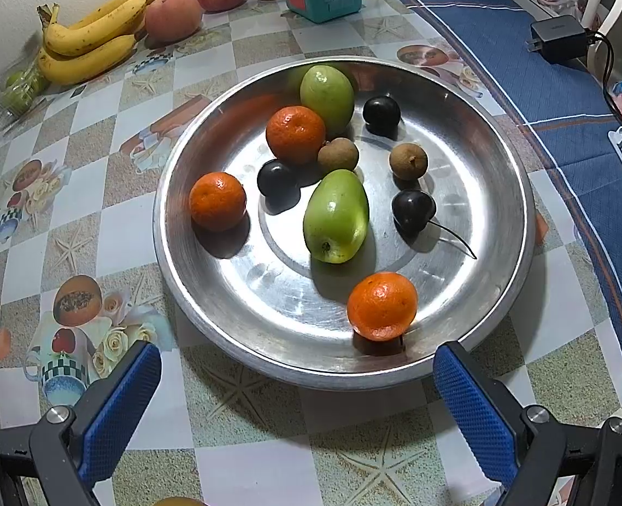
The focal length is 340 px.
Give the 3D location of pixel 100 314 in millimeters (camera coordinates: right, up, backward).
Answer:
(-147, -44, -200)

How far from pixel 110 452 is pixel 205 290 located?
121 millimetres

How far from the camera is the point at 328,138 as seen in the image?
233 mm

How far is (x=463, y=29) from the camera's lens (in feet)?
0.97

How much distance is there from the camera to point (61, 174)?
0.26m

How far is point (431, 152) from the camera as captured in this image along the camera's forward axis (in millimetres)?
226

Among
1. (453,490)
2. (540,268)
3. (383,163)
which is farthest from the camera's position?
(383,163)

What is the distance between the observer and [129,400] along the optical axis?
79mm

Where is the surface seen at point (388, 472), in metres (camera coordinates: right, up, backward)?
(0.043, -0.116, -0.148)

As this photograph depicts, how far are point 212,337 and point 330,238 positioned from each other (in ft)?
0.26

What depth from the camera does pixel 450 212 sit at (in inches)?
8.11

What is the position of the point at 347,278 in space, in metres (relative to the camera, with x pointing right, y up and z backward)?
(0.021, -0.015, -0.196)

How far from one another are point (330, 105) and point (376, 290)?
0.13m

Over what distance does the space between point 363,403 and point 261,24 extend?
0.39 m

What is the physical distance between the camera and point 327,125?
0.734 ft

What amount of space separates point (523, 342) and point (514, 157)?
4.55 inches

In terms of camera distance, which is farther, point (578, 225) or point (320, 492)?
point (578, 225)

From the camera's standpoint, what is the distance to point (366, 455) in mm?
154

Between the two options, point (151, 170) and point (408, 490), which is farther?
point (151, 170)

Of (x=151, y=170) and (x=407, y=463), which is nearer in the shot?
(x=407, y=463)

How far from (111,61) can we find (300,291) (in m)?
0.38

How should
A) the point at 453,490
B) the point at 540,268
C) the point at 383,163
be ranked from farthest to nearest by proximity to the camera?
1. the point at 383,163
2. the point at 540,268
3. the point at 453,490

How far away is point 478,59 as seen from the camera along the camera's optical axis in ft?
0.89
